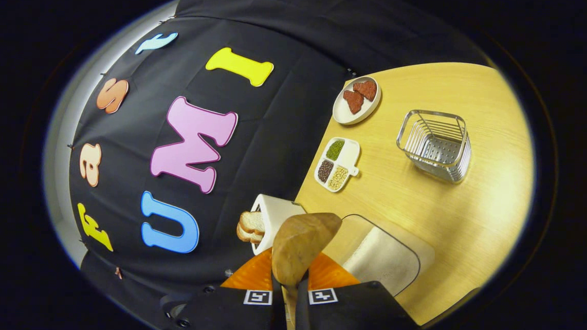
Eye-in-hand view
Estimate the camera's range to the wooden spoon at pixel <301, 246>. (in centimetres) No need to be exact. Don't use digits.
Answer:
eight centimetres
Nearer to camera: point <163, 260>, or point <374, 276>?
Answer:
point <374, 276>
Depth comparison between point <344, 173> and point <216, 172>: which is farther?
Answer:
point <216, 172>
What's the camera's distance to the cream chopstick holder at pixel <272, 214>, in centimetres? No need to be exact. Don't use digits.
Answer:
forty centimetres
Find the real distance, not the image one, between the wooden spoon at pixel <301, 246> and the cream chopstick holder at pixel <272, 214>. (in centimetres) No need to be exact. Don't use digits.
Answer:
thirty-three centimetres
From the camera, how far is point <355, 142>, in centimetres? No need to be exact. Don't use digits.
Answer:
forty-four centimetres
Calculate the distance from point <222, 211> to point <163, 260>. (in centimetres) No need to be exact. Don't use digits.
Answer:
forty-five centimetres
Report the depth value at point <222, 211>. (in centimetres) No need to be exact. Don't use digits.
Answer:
sixty-one centimetres
